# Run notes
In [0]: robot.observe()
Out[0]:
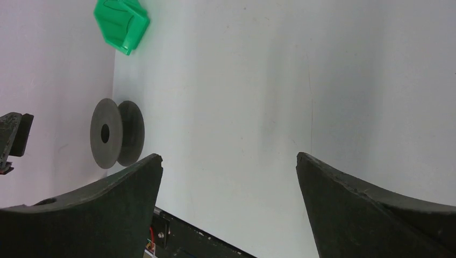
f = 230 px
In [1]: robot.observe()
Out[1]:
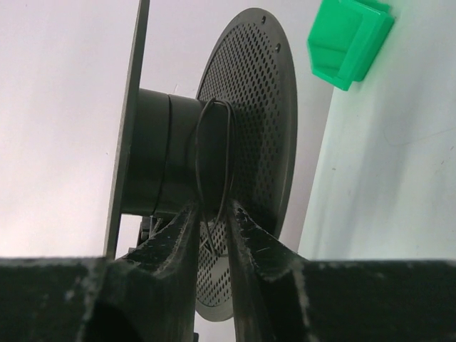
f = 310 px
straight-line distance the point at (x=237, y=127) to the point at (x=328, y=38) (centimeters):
51.4
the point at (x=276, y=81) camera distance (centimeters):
14.5
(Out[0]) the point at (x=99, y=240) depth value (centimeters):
7.7
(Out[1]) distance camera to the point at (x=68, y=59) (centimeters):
67.7
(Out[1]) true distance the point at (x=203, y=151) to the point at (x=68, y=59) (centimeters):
65.6
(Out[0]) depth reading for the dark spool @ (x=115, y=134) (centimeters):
60.3
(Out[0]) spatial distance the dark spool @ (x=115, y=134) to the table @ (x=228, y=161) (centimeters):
33.6
